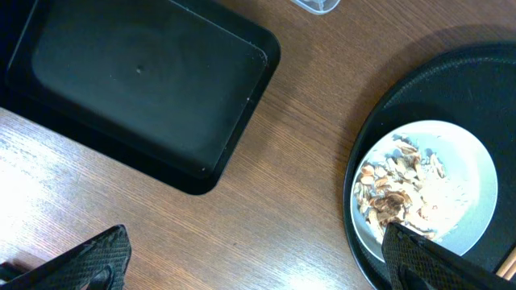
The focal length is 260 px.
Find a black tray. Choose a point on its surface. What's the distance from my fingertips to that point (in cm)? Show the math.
Where the fingertips would meet: pixel (256, 238), depth ≈ 9.5 cm
Black tray: pixel (149, 69), depth ≈ 29.2 cm
Forward = object depth − fingertip depth = 29.2 − 9.5 = 19.7 cm
Right of the fingertips ≈ -12.2 cm
Down from the fingertips ≈ -11.9 cm
Total distance = √(forward² + right² + down²) = √(19.7² + (-12.2)² + (-11.9)²) = 26.0 cm
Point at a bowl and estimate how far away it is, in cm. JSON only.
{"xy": [438, 137], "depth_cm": 32.2}
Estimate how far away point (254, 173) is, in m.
0.318
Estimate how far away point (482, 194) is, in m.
0.327
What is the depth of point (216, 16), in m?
0.287
